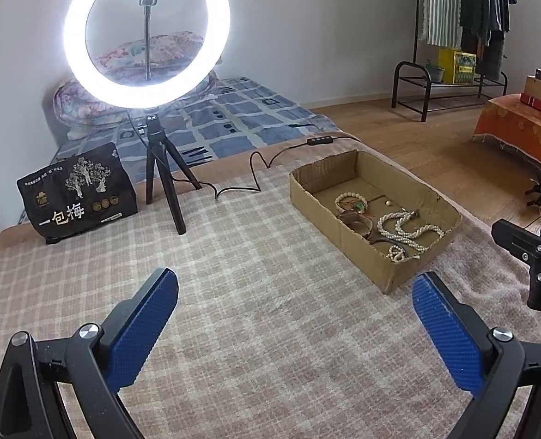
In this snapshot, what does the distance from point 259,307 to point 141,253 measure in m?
0.225

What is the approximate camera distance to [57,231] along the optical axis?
0.455 m

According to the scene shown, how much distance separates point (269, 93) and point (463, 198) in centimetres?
98.1

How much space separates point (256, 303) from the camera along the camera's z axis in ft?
1.188

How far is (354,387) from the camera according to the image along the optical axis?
26.1cm

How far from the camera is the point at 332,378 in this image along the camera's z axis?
274 mm

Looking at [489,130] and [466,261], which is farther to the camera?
[489,130]

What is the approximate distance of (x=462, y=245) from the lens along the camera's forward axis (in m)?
0.393

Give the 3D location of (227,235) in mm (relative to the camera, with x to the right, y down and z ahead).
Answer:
(-71, 26, 466)

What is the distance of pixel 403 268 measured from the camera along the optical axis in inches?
12.74

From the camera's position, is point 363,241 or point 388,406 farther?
point 363,241

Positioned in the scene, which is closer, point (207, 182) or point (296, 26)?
point (207, 182)

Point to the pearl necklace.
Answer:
(385, 227)

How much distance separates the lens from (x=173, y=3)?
116.4 centimetres

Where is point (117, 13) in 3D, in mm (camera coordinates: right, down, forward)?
(-852, -1053, 1053)

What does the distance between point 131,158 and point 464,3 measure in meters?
2.422

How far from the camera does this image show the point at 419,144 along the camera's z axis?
1396mm

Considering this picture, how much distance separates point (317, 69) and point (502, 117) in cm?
126.5
